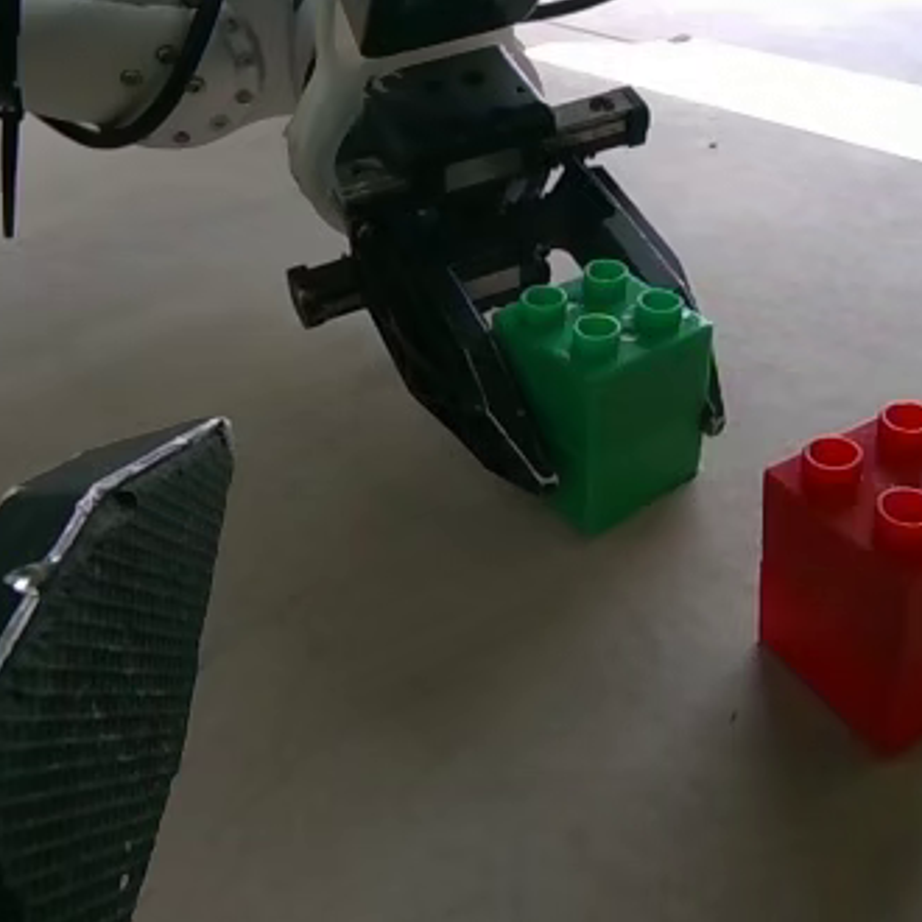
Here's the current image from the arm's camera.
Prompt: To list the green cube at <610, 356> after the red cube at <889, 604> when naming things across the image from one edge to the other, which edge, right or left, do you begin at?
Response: right

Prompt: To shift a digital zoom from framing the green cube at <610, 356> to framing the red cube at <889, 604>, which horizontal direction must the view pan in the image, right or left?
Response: right

